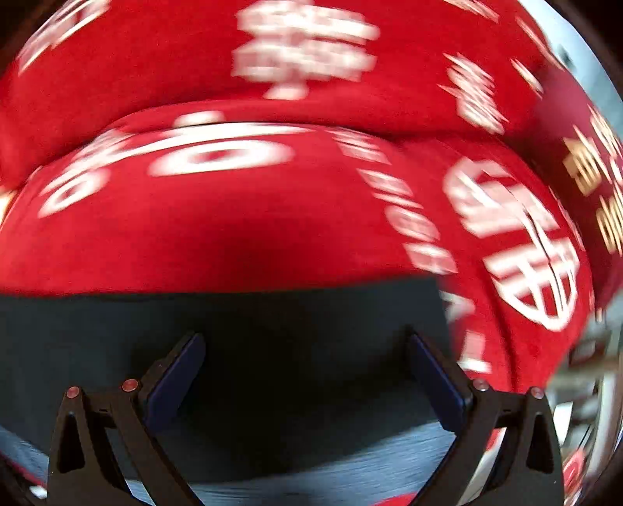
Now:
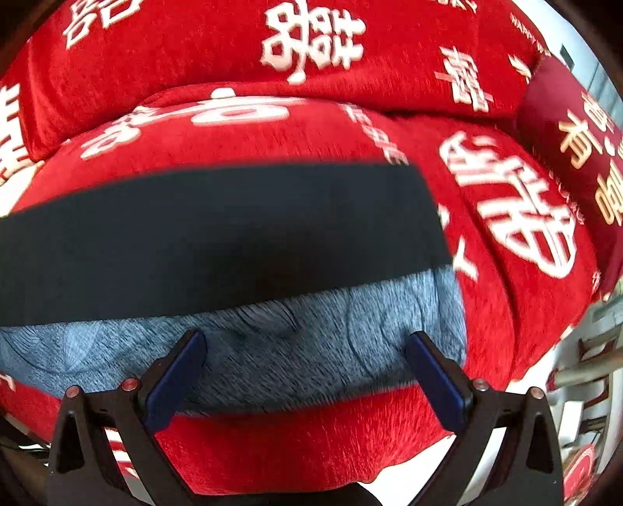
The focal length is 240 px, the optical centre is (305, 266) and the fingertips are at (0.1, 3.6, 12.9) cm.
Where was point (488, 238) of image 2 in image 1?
[495, 301]
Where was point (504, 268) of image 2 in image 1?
[509, 331]
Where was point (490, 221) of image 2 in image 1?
[499, 281]
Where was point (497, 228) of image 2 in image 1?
[506, 289]
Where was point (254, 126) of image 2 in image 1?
[242, 174]
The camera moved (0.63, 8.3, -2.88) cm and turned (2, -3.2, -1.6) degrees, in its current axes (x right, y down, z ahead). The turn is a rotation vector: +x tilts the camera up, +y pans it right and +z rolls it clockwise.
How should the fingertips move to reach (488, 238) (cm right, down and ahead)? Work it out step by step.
Match in image 1: (495, 301)
Lens distortion: too large to triangulate
Depth ≈ 20.1 cm
Right of the camera ≈ 19.5 cm
Down from the camera ≈ -2.9 cm
Offset = (right, down, depth) - fingertips = (19.5, -2.9, 20.1) - (0.1, 3.6, 12.9) = (19.4, -6.5, 7.2) cm
Between the fingers? no
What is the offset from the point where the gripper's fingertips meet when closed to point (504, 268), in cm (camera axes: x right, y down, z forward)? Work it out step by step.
Match in image 1: (509, 331)
Lens distortion: too large to triangulate
Depth ≈ 18.1 cm
Right of the camera ≈ 20.1 cm
Down from the camera ≈ 0.2 cm
Offset = (right, down, depth) - fingertips = (20.1, 0.2, 18.1) - (0.1, 3.6, 12.9) = (20.0, -3.4, 5.2) cm
Between the fingers? no
